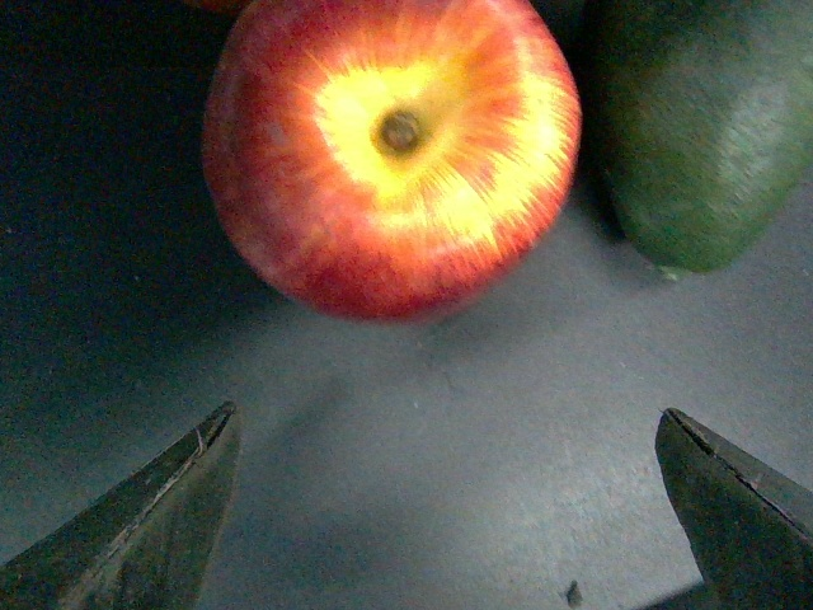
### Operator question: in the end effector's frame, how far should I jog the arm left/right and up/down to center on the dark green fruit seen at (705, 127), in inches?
Move 2.4 in right and 1.9 in up.

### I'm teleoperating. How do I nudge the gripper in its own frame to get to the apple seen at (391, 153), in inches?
It's 0.4 in left, 1.9 in up and 0.6 in forward.

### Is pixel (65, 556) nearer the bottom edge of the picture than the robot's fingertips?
Yep.

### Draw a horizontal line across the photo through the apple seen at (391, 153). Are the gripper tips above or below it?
In the photo, the gripper tips are below the apple seen at (391, 153).

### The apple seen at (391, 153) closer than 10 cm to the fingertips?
yep

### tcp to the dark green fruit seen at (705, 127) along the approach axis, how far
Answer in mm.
47 mm from the fingertips.

